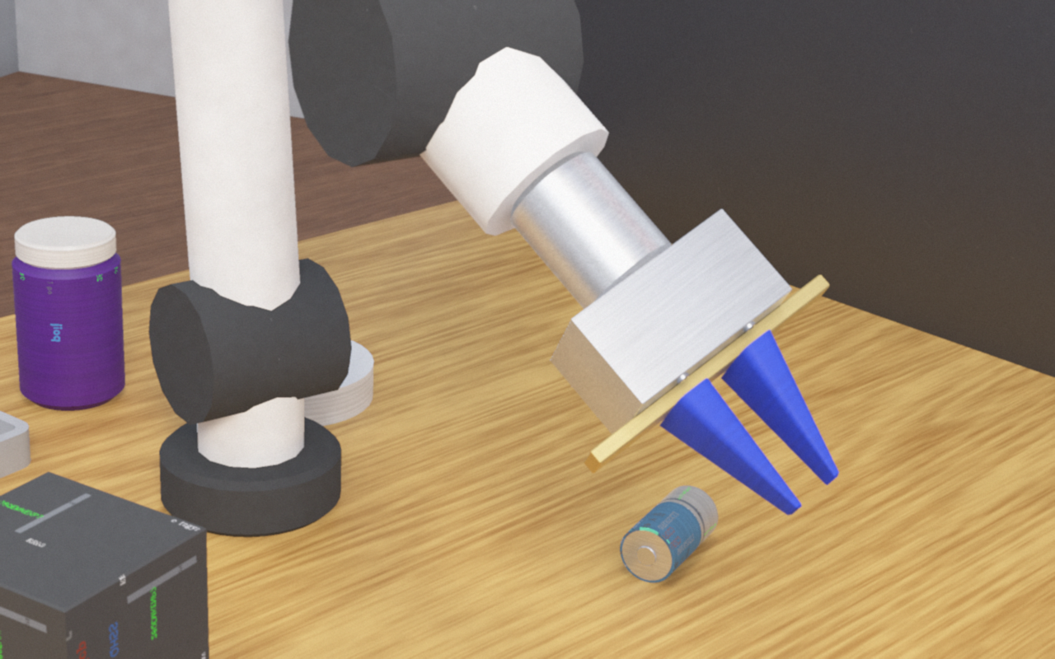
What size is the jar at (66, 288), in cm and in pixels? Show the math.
Real size ≈ 12.4 cm
Edge pixels: (64, 216), (72, 410)
Size in pixels = √((72 − 64)² + (410 − 216)²) = 194 px
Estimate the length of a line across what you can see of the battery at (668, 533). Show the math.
Real size ≈ 3.3 cm
Edge pixels: (647, 512), (690, 554)
Size in pixels = √((690 − 647)² + (554 − 512)²) = 60 px
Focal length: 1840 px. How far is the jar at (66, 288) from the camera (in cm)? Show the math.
Depth = focal length × real size / size in pixels = 1840 × 12.4 / 194 = 117.6 cm
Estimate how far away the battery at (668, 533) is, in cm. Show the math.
Depth = focal length × real size / size in pixels = 1840 × 3.3 / 60 = 101.2 cm
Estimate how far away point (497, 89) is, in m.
0.687
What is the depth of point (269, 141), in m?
0.987
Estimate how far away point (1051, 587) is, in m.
1.023
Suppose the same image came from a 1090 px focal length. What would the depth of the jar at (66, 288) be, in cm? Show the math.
Depth = focal length × real size / size in pixels = 1090 × 12.4 / 194 = 69.7 cm
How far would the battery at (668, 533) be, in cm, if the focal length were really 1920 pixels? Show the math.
Depth = focal length × real size / size in pixels = 1920 × 3.3 / 60 = 105.6 cm
